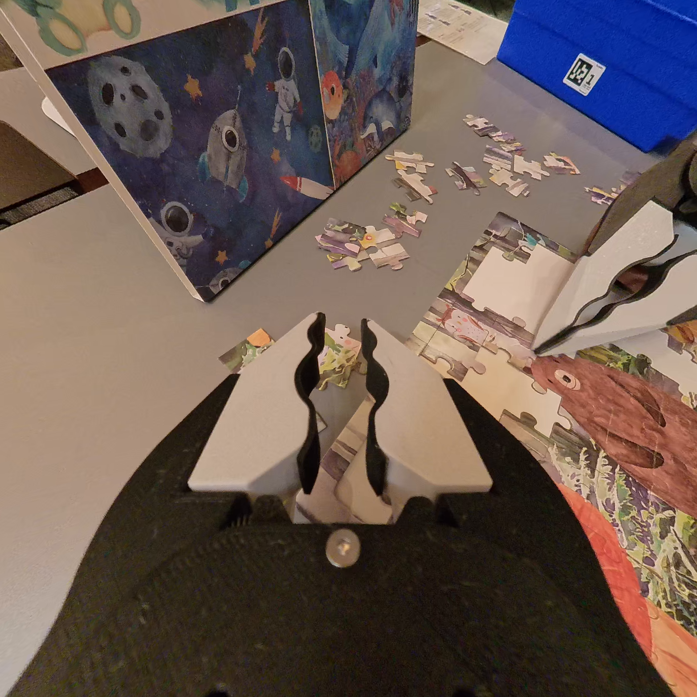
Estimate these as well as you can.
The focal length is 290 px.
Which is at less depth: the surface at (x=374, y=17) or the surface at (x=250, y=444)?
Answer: the surface at (x=250, y=444)
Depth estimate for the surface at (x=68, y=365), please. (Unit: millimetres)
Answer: approximately 158 millimetres
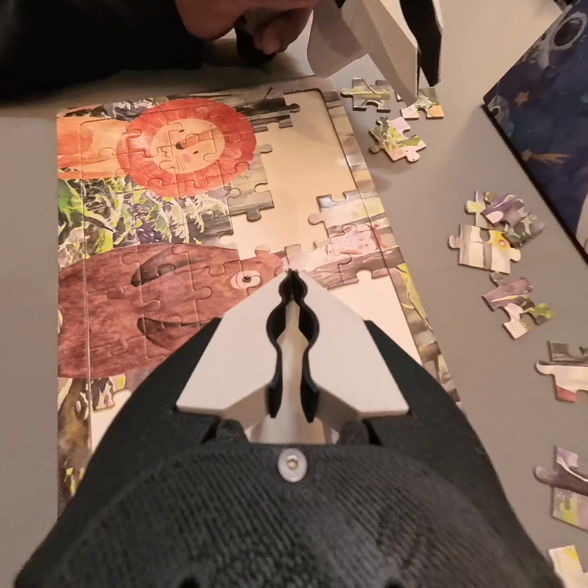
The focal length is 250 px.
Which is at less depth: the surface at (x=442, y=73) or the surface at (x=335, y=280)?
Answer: the surface at (x=335, y=280)
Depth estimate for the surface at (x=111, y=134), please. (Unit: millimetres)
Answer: approximately 185 millimetres
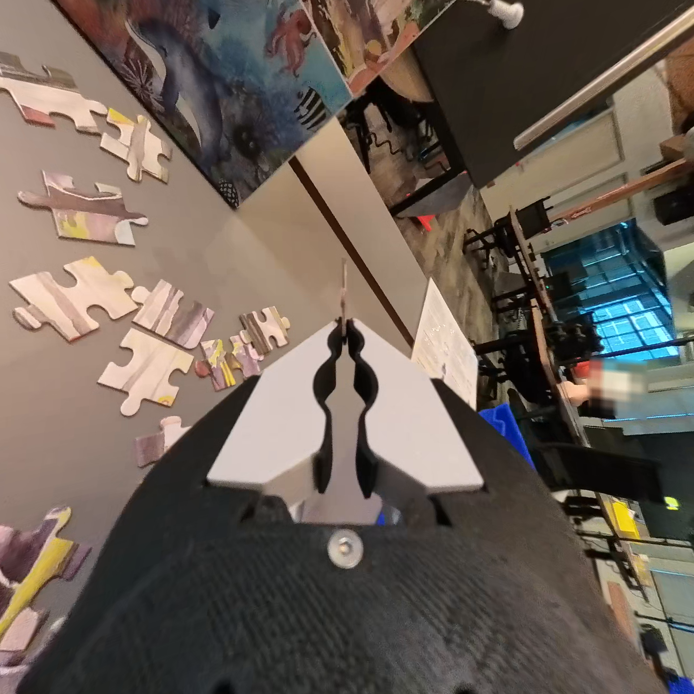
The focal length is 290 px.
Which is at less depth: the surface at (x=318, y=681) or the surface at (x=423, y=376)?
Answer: the surface at (x=318, y=681)
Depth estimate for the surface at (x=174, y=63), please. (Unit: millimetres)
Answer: approximately 175 millimetres
